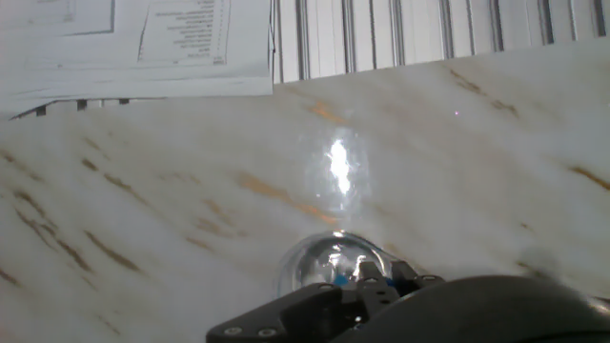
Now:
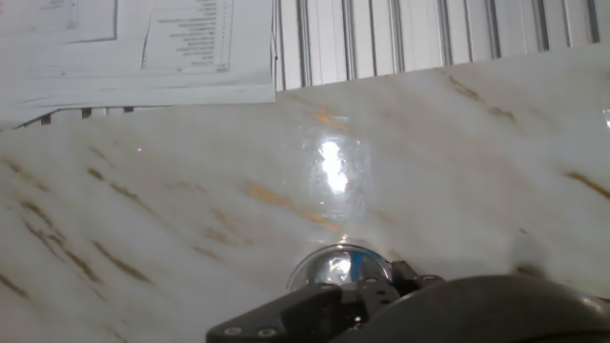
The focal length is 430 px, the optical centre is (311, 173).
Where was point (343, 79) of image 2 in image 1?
[342, 72]
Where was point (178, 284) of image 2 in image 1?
[170, 278]
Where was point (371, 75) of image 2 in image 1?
[370, 68]
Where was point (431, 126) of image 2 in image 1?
[431, 119]
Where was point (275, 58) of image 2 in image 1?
[273, 51]
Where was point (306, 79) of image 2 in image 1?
[304, 72]
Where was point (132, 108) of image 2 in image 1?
[128, 100]
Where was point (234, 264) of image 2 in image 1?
[228, 258]
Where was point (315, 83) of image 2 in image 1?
[313, 76]
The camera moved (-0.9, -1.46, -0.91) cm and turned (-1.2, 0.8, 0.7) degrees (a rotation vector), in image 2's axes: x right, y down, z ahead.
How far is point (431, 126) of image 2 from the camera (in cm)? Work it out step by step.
Match in image 1: (431, 119)
Lens distortion: small
Corrected for the turn = (431, 119) rotated by (1.2, -0.8, -0.7) degrees = (424, 109)
Parallax in y = 109 - 126 = -17 px
Pixels from centre = 109 - 173 = -64 px
Depth = (focal length × move down - pixels from centre × move ahead) / parallax = (430 × (-1.46) - (-64) × (-0.91)) / (-17) = (-627.8 - 58.24) / (-17) = -686.04 / (-17) = 40.4 cm
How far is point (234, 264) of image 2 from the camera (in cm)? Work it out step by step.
Match in image 1: (228, 258)
Lens distortion: small
Corrected for the turn = (228, 258) rotated by (1.2, -0.8, -0.7) degrees = (223, 250)
Parallax in y = 250 - 264 = -14 px
Pixels from centre = 250 - 173 = 77 px
Depth = (focal length × move down - pixels from centre × move ahead) / parallax = (430 × (-1.46) - 77 × (-0.91)) / (-14) = (-627.8 - (-70.07)) / (-14) = -557.73 / (-14) = 39.8 cm
